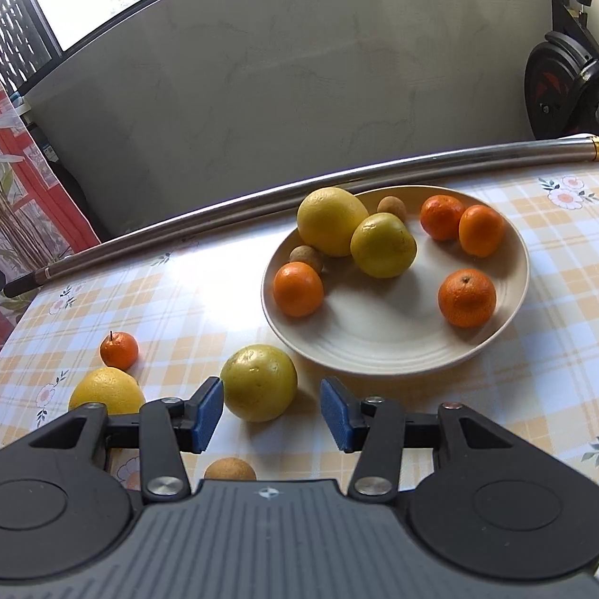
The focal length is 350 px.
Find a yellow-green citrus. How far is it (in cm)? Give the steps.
Pixel: (259, 381)
Opposite edges: (253, 344), (266, 421)
Span in pixels = sqrt((266 - 253)^2 + (421 - 344)^2) = 78 px
Actual span: about 4.6 cm
Depth = focal length * actual span / span in pixels = 350 * 4.6 / 78 = 20.6 cm
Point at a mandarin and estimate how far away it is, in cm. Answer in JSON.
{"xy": [119, 351], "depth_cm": 28.0}
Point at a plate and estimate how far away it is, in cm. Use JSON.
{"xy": [365, 349], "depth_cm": 21.8}
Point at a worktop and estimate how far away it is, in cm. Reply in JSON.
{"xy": [565, 287], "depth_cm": 18.5}
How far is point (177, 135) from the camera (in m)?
1.30
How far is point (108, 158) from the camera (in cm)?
139.1
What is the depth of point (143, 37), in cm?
100.8
